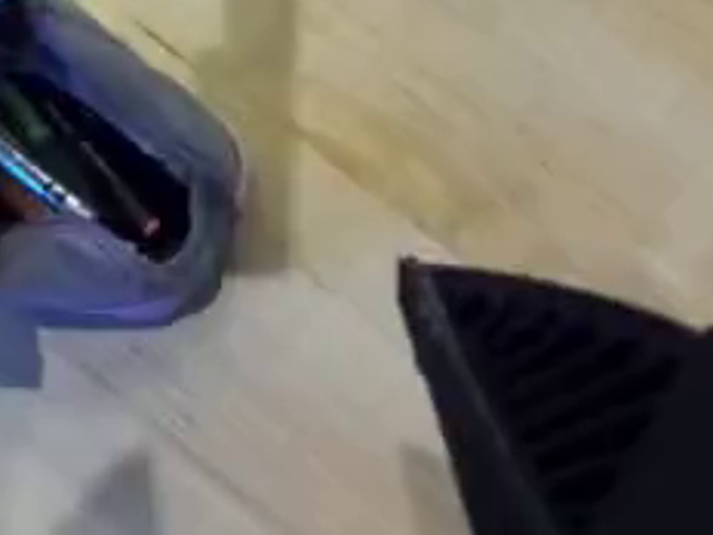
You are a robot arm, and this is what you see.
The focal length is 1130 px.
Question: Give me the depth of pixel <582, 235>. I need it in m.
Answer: 0.500 m.

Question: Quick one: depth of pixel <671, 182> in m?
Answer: 0.511 m.

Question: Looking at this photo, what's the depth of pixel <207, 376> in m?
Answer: 0.464 m.

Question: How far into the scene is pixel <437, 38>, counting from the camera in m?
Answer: 0.512 m.

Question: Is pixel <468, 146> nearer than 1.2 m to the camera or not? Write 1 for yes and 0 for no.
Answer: 1

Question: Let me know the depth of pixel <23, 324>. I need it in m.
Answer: 0.458 m.

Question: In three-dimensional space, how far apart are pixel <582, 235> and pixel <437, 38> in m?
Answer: 0.105 m.

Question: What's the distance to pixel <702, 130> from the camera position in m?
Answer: 0.518 m.

